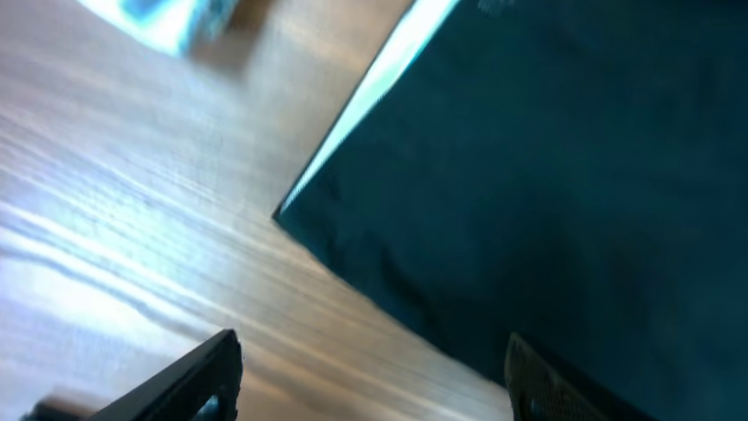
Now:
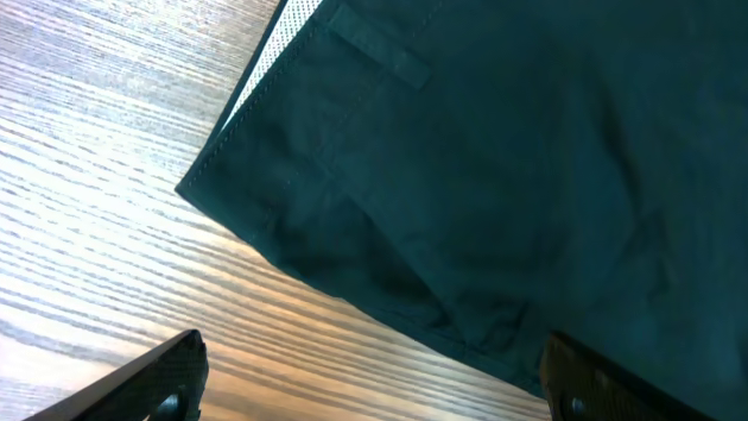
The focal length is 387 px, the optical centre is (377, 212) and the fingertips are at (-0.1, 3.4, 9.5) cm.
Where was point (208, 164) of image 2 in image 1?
[292, 203]
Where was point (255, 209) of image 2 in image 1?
[317, 230]
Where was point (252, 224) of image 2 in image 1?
[313, 240]
